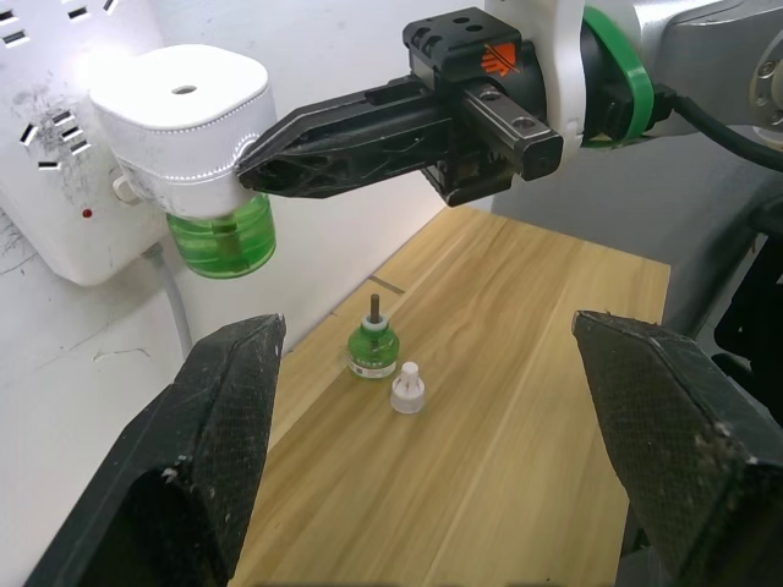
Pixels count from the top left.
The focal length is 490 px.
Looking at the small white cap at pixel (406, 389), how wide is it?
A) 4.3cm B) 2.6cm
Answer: B)
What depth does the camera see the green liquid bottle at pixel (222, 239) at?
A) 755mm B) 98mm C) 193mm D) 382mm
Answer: C)
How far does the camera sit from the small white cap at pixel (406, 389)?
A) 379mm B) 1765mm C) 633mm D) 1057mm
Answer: A)
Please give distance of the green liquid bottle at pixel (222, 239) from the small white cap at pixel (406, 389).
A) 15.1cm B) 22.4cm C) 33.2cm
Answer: B)
